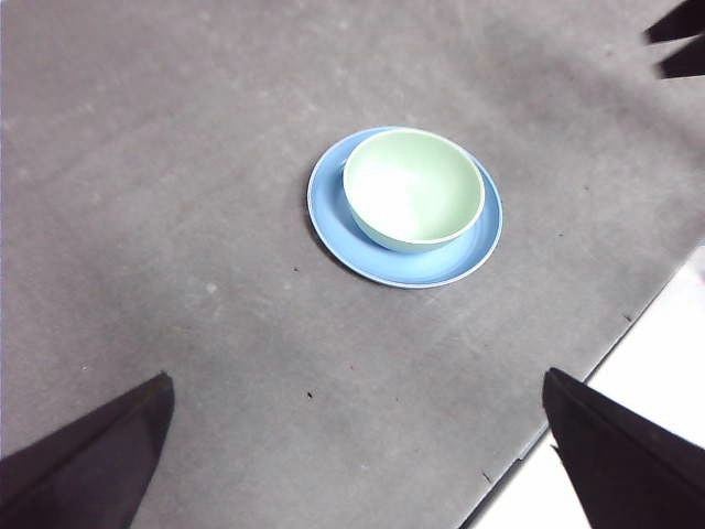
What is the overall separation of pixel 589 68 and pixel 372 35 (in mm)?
299

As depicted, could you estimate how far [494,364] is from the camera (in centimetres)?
45.7

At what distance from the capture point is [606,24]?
0.741 metres

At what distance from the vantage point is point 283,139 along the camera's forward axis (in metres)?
0.567

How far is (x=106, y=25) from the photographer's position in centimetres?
62.6

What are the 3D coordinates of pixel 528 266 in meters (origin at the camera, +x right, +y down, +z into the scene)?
(0.173, 0.001, 0.517)

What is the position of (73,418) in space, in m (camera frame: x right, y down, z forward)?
(-0.227, 0.121, 0.397)

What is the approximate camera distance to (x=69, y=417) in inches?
15.63

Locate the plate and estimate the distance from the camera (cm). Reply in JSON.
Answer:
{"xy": [329, 214], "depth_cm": 50.8}

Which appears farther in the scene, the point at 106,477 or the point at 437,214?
the point at 437,214

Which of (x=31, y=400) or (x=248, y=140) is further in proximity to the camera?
(x=248, y=140)

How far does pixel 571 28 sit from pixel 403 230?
0.455m

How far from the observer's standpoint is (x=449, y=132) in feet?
1.971

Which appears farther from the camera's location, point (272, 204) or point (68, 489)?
point (272, 204)

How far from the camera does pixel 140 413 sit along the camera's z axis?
0.105 metres

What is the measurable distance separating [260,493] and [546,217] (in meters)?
0.397

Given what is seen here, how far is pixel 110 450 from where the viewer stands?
96 mm

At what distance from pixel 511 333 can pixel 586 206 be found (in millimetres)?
193

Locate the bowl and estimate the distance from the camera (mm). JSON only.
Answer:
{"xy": [412, 187], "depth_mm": 548}
